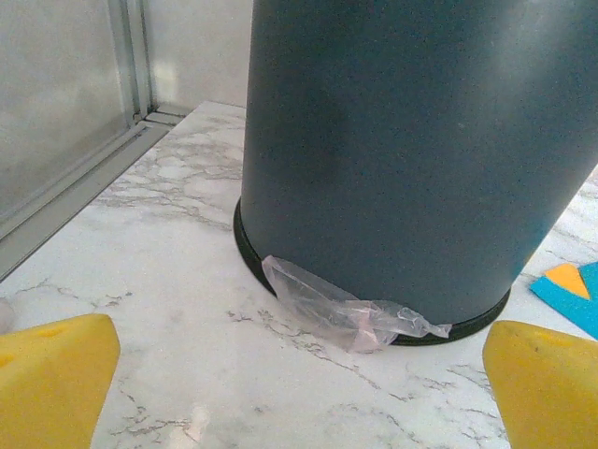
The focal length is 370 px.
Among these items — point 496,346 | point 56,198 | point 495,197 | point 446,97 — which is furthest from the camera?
point 56,198

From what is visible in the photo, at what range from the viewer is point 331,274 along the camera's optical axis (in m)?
0.213

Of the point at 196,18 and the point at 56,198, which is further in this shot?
the point at 196,18

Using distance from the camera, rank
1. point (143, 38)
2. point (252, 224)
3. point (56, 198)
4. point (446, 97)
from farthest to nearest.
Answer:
point (143, 38) → point (56, 198) → point (252, 224) → point (446, 97)

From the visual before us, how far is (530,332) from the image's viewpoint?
0.273 ft

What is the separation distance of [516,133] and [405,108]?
0.045 m

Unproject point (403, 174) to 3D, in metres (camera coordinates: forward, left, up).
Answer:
(0.162, -0.047, 0.021)

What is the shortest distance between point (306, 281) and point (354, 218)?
0.060m

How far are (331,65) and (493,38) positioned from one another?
6.0 cm

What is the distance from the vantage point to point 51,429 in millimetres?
75

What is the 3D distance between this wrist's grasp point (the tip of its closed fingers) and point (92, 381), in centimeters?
5.2

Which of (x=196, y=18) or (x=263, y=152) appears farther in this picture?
(x=196, y=18)

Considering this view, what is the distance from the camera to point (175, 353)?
205 millimetres

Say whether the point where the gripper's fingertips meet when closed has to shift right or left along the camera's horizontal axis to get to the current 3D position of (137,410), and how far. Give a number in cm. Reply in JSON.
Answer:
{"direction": "left", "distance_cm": 8.0}

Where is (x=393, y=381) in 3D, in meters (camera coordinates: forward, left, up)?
(0.210, -0.056, -0.091)

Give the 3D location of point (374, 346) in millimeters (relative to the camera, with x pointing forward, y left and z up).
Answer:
(221, -46, -75)

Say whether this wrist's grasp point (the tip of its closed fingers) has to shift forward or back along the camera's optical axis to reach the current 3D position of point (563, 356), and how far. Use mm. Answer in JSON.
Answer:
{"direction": "back", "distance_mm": 20}

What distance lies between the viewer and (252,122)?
0.220m

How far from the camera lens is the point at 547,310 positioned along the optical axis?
0.272 meters

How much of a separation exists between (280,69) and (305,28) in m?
0.025

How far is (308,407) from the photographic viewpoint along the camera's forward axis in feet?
0.629

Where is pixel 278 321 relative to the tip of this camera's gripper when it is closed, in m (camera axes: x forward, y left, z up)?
(0.137, 0.013, -0.033)

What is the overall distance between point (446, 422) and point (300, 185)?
5.88 inches

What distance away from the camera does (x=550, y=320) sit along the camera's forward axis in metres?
0.264

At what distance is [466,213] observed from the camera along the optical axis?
0.169 meters

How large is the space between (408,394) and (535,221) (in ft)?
0.379

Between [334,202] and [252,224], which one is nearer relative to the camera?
[334,202]
